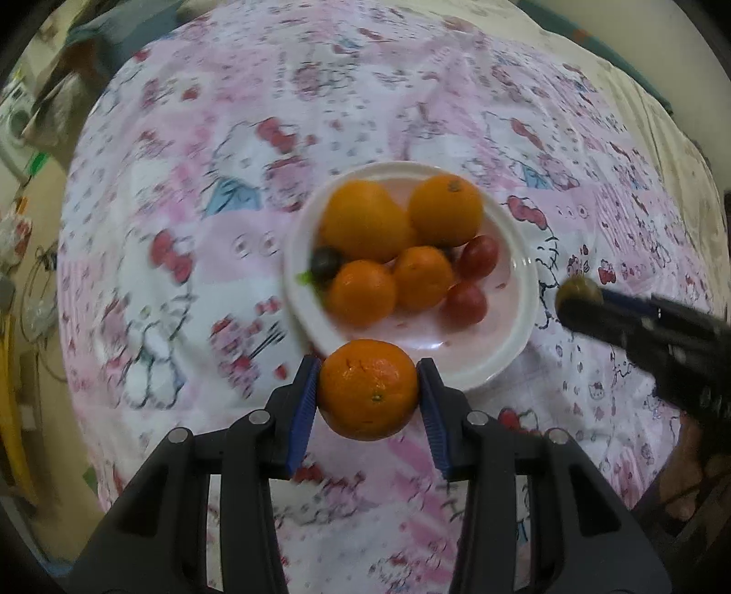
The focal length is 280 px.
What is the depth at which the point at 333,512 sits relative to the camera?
14.7 cm

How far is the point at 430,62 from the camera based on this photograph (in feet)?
1.02

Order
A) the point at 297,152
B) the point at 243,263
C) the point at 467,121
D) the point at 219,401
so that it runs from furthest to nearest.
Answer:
the point at 467,121 → the point at 297,152 → the point at 243,263 → the point at 219,401

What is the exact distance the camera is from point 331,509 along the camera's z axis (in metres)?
0.15

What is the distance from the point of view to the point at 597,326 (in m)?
0.10

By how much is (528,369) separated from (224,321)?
23.3cm

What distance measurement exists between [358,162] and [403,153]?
0.05 metres

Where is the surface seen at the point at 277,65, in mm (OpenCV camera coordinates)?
(-129, -326, 290)

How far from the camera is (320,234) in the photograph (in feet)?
0.68

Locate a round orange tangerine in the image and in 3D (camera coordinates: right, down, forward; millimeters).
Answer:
[368, 389], at (0, 34, 96)

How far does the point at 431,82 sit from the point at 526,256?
0.26 m

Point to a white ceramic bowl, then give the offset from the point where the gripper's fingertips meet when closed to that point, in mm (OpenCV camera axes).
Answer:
[520,293], offset (125, -35, 76)

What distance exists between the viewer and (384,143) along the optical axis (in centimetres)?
25.1

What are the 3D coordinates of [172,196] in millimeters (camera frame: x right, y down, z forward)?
(-168, -83, 190)

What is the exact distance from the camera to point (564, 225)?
247 mm

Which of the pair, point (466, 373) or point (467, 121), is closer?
point (466, 373)

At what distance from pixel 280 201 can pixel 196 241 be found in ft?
0.25

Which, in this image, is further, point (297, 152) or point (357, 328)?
point (297, 152)

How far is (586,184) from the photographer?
0.26 metres
